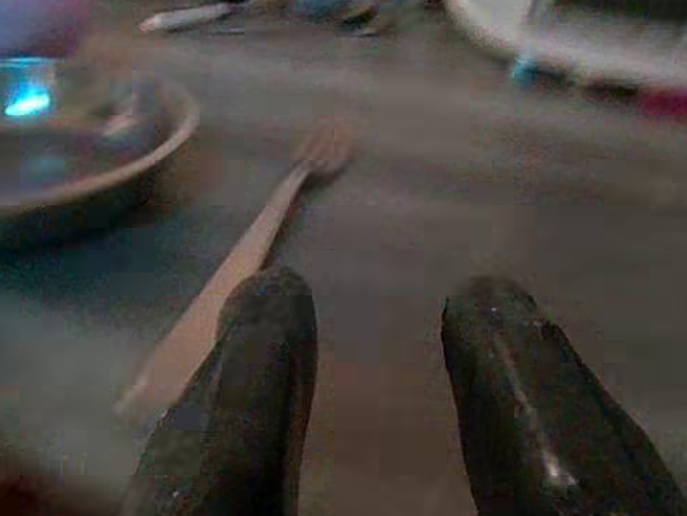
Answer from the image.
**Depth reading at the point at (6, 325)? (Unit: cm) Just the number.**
15.9

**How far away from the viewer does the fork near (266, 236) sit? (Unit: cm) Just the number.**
20.6

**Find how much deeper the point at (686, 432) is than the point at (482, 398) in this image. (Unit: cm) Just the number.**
6.3

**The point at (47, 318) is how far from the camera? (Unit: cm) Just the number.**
16.1

